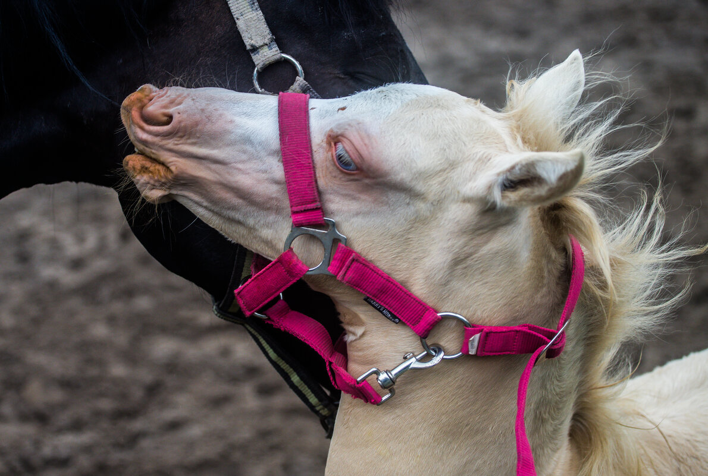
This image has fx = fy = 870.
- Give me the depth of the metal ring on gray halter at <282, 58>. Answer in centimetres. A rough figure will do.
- 81 centimeters
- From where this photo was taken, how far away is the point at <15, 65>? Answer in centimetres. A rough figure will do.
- 81 centimeters
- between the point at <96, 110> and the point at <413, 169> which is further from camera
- the point at <96, 110>
